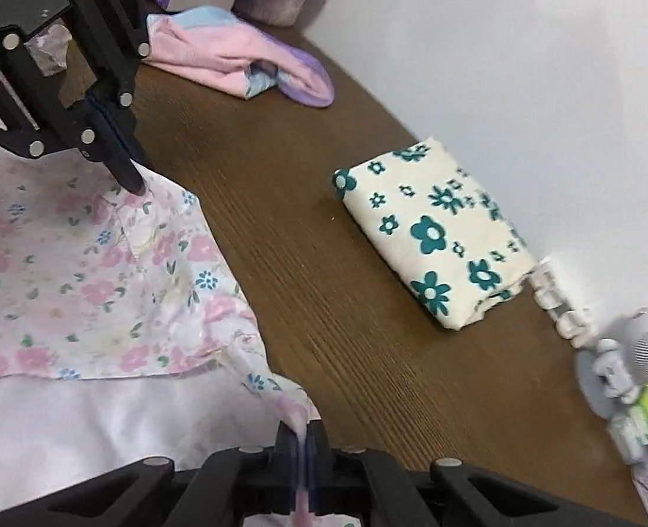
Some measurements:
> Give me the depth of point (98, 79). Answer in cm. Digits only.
18.4
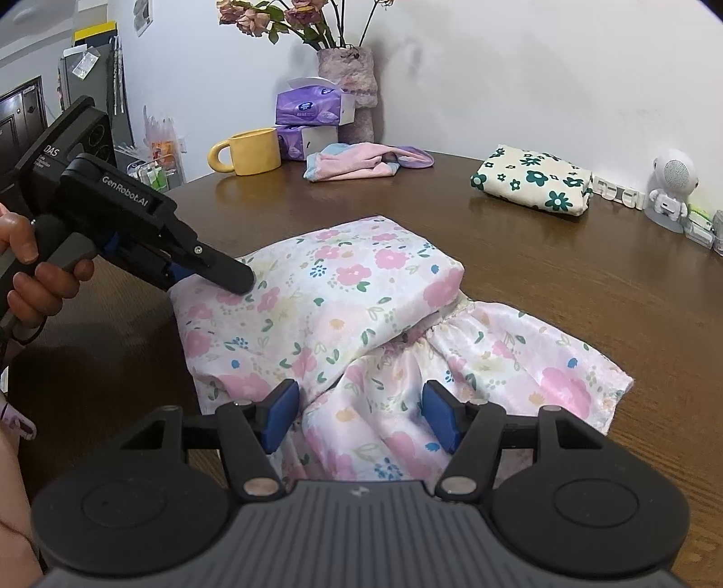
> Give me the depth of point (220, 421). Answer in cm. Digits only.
8.2
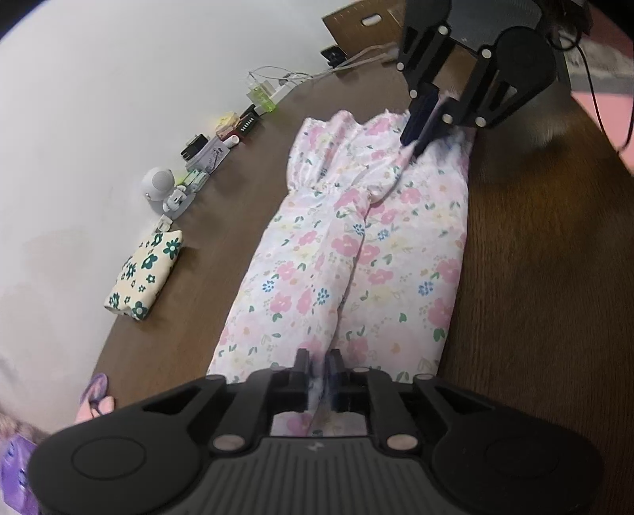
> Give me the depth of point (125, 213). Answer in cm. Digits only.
56.8
